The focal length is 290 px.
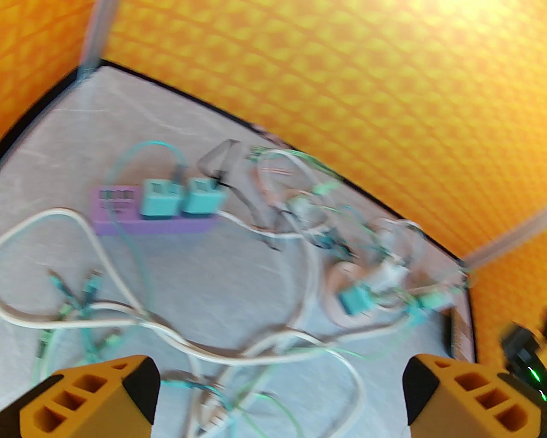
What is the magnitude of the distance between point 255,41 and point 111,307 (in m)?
0.44

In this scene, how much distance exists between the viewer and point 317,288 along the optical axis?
42.0 centimetres

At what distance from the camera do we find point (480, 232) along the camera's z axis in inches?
27.76

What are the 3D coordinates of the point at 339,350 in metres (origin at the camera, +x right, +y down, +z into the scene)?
(0.097, 0.179, 0.388)

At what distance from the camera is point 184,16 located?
0.36 metres

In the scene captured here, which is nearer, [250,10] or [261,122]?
[250,10]

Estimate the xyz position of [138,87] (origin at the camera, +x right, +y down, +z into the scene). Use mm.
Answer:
(-240, -250, 418)

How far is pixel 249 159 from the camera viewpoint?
47.4 cm

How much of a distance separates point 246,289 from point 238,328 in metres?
0.05

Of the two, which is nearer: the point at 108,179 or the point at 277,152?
the point at 108,179

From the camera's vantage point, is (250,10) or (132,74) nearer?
(250,10)

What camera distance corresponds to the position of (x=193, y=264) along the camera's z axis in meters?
0.34

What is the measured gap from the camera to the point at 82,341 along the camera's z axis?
0.22 meters

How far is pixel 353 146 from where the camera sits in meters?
0.55

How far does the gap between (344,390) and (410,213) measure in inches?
19.53

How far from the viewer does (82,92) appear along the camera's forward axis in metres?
0.35

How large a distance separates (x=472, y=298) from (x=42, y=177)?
1.12 meters

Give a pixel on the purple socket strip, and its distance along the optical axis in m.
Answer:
[131,220], 0.285 m
